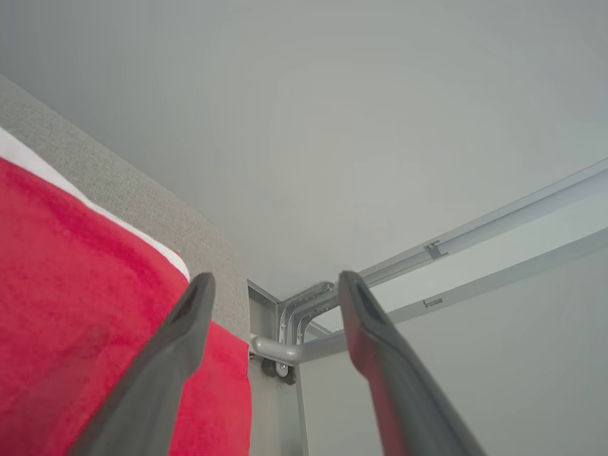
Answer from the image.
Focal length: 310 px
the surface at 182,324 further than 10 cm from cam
No

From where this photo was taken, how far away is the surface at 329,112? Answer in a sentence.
The estimated depth of the surface at 329,112 from the camera is 51.8 cm.

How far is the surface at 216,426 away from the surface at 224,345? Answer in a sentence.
In the real scene, the surface at 216,426 and the surface at 224,345 are separated by 5.7 cm, point to point.

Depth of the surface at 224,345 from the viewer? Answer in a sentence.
In camera coordinates, the surface at 224,345 has a depth of 21.9 cm.

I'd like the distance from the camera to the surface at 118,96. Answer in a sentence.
The range from the camera to the surface at 118,96 is 47.9 cm.

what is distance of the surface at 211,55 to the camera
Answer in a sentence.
The image puts the surface at 211,55 at a depth of 45.3 cm.

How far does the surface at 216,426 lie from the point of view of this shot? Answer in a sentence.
The camera sees the surface at 216,426 at a depth of 17.2 cm.

